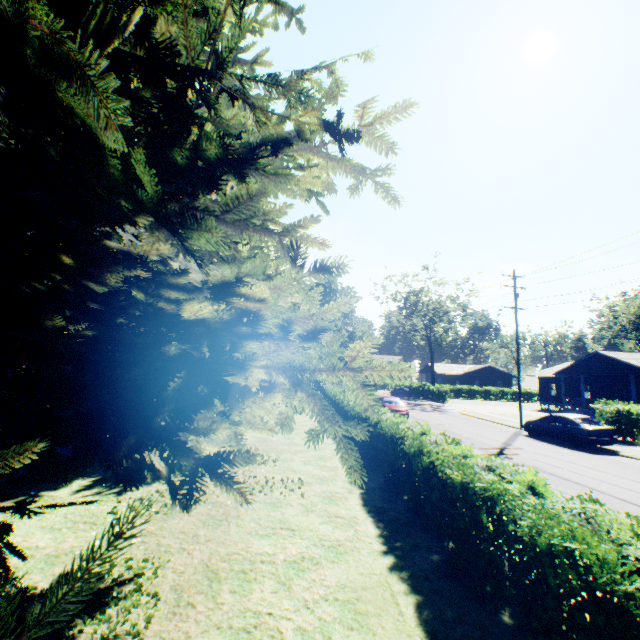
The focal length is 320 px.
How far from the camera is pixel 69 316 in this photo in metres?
3.82

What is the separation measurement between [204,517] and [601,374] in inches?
1465

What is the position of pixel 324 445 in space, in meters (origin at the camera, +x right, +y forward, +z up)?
(0.21, 14.64, -5.74)

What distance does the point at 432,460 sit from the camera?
684 centimetres

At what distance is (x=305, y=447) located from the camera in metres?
14.0

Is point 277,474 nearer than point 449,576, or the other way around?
point 449,576

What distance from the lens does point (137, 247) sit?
3412 millimetres

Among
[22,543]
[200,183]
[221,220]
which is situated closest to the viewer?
[200,183]

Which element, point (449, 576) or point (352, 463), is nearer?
point (352, 463)

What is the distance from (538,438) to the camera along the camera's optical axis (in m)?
19.7

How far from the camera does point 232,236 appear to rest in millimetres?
3807

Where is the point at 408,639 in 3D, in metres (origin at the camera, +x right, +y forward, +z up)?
(1.12, 4.05, -4.04)

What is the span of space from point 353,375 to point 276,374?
0.87m

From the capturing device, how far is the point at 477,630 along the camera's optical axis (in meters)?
4.26

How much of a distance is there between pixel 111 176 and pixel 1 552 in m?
3.71

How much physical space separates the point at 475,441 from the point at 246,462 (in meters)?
17.9

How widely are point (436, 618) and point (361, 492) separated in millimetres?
4677

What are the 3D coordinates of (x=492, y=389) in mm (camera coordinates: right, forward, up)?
(31316, 58094, -12617)

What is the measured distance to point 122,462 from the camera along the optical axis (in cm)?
316

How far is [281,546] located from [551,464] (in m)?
12.8

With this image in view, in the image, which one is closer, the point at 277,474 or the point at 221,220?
the point at 221,220

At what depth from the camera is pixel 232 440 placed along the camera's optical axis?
3.47 meters

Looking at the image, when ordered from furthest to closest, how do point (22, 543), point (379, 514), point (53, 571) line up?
1. point (379, 514)
2. point (22, 543)
3. point (53, 571)
